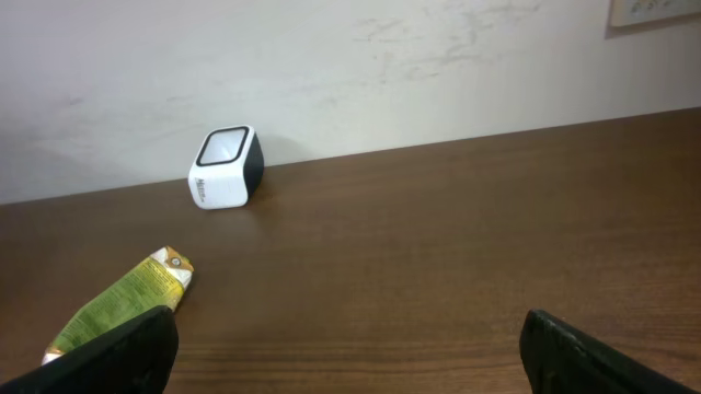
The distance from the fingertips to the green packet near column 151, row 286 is 32cm.
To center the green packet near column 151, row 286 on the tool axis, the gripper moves 19cm left and 15cm down.
